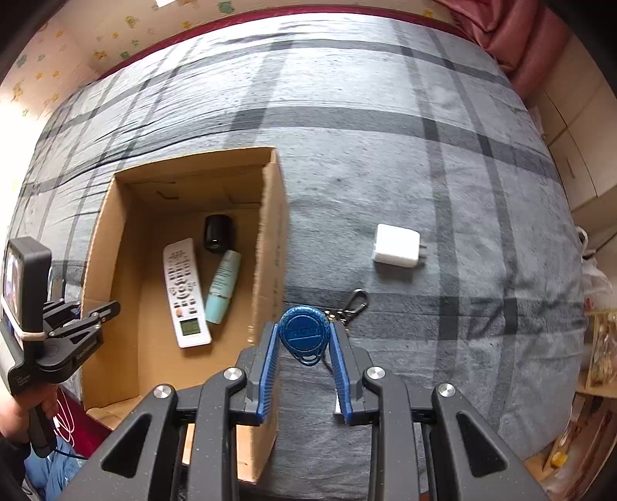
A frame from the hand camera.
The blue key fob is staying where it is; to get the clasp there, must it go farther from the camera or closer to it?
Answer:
closer
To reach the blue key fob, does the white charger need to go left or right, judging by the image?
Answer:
left
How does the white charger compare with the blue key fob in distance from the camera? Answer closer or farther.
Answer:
farther
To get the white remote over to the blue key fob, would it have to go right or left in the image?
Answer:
right
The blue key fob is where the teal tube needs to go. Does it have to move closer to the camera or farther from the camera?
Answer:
closer
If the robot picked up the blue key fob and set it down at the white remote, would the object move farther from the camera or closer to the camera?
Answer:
farther
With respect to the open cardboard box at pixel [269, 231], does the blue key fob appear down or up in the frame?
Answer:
down
